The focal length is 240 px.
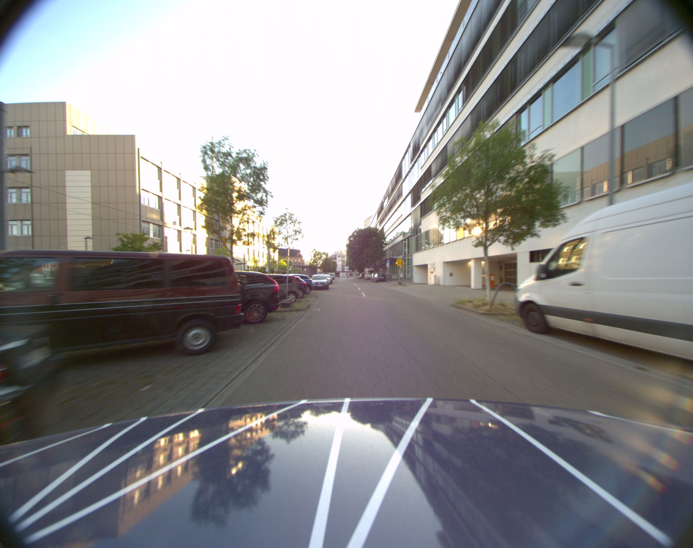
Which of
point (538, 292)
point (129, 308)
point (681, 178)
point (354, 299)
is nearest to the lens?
point (129, 308)

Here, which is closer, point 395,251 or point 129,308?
point 129,308

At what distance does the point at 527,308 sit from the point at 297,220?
1824 cm

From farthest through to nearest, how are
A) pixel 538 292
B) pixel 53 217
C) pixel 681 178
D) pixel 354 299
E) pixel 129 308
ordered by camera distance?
pixel 53 217 → pixel 354 299 → pixel 681 178 → pixel 538 292 → pixel 129 308

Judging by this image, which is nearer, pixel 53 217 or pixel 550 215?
pixel 550 215

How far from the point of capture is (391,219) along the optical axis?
5060 centimetres

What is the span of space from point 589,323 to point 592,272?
88cm

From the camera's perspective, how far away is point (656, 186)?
7.37m

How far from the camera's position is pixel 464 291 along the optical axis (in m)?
17.5

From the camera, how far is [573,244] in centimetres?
461

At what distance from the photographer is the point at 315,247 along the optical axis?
4825cm

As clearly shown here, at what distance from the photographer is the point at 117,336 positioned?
390 cm

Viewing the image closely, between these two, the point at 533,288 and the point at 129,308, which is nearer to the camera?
the point at 129,308

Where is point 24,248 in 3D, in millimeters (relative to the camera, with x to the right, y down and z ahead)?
(-45838, -3938, 34516)

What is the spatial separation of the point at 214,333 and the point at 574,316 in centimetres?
698

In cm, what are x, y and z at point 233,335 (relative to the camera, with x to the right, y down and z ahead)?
(-233, 119, 494)

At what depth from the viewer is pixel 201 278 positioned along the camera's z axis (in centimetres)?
582

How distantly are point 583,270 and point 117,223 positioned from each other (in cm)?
4829

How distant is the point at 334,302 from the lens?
14.4m

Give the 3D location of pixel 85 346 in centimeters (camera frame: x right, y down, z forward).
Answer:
(-406, 107, 376)

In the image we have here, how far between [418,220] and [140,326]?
3106cm

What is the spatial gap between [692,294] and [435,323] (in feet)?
16.6

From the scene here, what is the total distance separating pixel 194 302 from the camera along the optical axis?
4.56m
